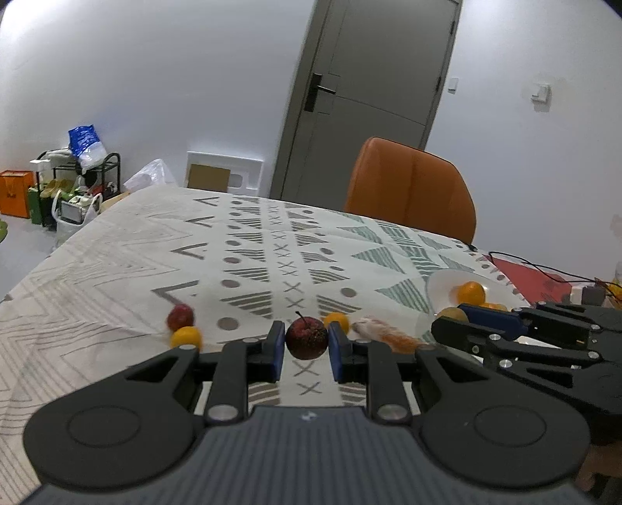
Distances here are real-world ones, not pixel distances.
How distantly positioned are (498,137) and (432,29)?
91.0 cm

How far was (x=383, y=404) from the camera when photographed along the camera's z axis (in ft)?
0.205

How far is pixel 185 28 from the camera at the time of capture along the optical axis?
112.4 cm

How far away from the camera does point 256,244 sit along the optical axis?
36.4 cm

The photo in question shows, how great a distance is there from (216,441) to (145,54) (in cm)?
188.6

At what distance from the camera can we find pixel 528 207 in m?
0.877

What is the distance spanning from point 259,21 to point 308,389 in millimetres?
1731

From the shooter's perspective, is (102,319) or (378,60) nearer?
(102,319)

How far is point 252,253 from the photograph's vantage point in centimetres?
34.5

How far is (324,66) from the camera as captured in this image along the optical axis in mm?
1354

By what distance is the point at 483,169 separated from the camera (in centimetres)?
113.9

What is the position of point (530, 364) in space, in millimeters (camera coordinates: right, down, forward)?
(101, 48, 96)

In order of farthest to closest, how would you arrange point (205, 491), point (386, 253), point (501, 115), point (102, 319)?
point (501, 115), point (386, 253), point (102, 319), point (205, 491)

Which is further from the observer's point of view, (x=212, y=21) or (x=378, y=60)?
(x=378, y=60)

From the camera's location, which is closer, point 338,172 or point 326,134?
point 326,134

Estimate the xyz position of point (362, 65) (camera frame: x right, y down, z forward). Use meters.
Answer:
(0.307, -1.113, 1.365)

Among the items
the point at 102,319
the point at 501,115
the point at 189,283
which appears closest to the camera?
the point at 102,319

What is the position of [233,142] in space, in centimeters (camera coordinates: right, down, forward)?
(-43.2, -67.1, 152.5)

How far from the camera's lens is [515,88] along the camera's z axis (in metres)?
0.871

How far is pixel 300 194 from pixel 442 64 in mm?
1278

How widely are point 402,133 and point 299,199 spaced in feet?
2.533

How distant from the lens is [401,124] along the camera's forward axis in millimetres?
1568

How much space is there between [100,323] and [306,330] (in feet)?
0.583
